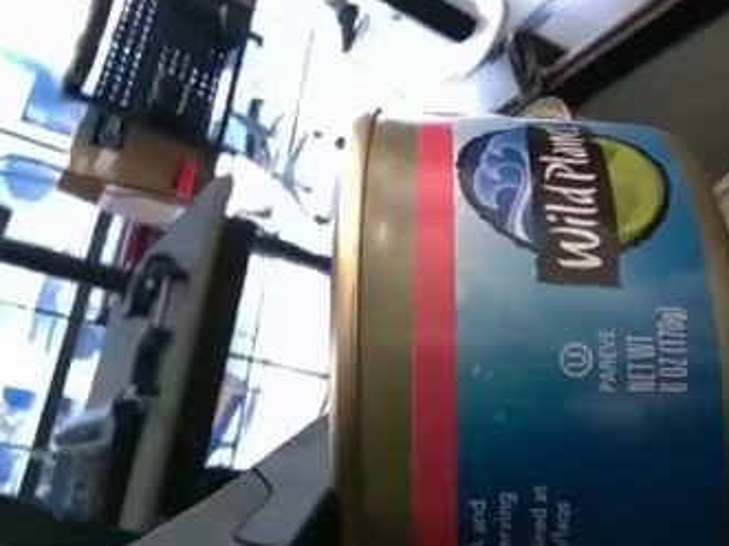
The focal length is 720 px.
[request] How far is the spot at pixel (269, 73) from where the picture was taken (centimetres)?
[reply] 325.9 centimetres
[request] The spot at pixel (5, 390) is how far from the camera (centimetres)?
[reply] 316.4 centimetres
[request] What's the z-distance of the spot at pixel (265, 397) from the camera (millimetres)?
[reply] 2818 millimetres
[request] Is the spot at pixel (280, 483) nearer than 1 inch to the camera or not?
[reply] nope
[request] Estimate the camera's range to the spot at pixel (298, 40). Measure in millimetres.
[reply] 3311 millimetres
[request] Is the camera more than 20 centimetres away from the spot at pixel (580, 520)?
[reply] nope
